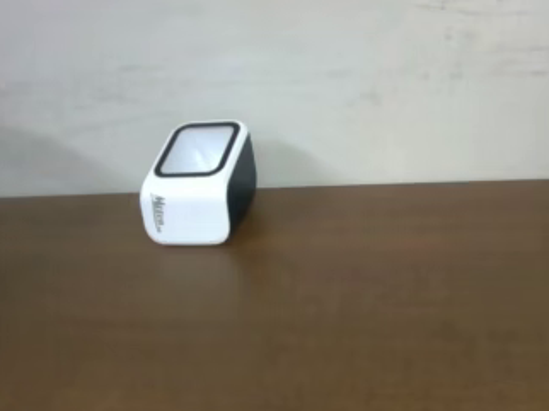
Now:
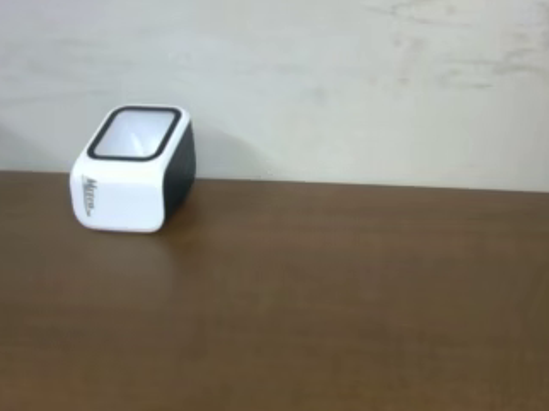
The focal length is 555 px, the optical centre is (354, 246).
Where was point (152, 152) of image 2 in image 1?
[215, 166]
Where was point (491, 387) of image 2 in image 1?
out of view
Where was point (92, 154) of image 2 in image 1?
[159, 172]
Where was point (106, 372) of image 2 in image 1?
[186, 381]
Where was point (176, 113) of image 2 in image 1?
[235, 127]
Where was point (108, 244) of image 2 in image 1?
[179, 259]
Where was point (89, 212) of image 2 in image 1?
[159, 228]
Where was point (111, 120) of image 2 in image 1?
[175, 138]
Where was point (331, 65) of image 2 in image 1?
[382, 66]
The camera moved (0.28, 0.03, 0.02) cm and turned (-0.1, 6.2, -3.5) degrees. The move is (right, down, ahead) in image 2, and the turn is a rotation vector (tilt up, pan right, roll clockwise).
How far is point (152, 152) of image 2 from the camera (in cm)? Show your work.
Same point in image 1: (215, 166)
Lens distortion: small
Without the rotation = (215, 166) rotated by (0.1, -6.2, 3.5) degrees = (155, 152)
Shift in x = 155 - 152 = 3 px, too small to triangulate
Depth by eye ≈ 52.3 cm
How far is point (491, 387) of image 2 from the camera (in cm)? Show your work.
Same point in image 1: out of view, so can't triangulate
Depth by eye ≈ 35.0 cm
